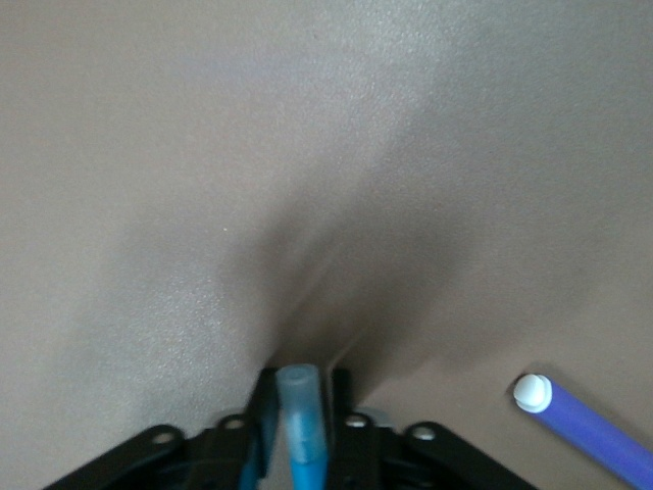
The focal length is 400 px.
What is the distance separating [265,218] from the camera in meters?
0.14

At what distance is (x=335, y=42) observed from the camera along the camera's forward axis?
0.13 metres

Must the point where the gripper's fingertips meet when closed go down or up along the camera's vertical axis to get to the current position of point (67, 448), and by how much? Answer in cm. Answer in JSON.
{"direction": "down", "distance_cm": 2.7}

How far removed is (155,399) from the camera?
161 millimetres

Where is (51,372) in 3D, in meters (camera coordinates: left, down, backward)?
(0.113, 0.051, -0.160)

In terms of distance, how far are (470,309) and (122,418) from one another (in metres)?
0.15

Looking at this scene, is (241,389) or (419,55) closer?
(419,55)

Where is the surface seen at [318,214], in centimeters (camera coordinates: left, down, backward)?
(0.4, -1.1, -14.2)

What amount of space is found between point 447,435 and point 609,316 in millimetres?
86

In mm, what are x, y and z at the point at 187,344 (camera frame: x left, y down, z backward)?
(56, 38, -155)

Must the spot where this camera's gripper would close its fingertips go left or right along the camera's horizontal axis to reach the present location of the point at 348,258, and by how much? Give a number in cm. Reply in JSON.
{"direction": "right", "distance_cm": 1.8}

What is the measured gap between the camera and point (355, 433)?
11.2cm

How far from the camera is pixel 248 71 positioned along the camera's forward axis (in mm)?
133

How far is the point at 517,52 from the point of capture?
0.423ft

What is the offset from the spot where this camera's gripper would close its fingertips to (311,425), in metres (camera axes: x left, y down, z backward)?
(-0.005, 0.003, 0.025)

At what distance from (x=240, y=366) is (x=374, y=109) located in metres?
0.11

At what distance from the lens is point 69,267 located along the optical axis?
0.492 feet

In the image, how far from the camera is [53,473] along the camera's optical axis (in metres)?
0.17

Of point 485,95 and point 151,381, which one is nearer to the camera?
point 485,95

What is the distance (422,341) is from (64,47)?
164 mm

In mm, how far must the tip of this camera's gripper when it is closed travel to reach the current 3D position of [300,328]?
31

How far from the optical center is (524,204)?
0.14 meters

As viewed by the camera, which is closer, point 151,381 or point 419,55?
point 419,55

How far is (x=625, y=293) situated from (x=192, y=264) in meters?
0.16

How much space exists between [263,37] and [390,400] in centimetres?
14.1
